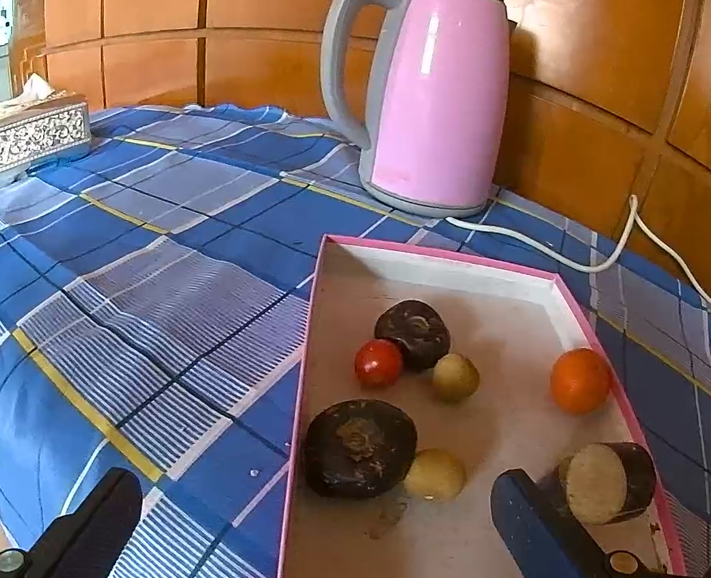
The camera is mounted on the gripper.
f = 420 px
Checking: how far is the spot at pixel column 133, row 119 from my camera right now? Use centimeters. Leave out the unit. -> 65.8
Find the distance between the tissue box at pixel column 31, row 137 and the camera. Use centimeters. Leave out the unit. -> 41.8
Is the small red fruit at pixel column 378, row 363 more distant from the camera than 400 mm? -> no
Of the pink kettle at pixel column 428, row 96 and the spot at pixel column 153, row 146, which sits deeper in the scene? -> spot at pixel column 153, row 146
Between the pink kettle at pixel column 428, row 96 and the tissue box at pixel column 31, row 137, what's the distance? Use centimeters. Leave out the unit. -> 50.1
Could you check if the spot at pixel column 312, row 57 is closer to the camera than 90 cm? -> yes
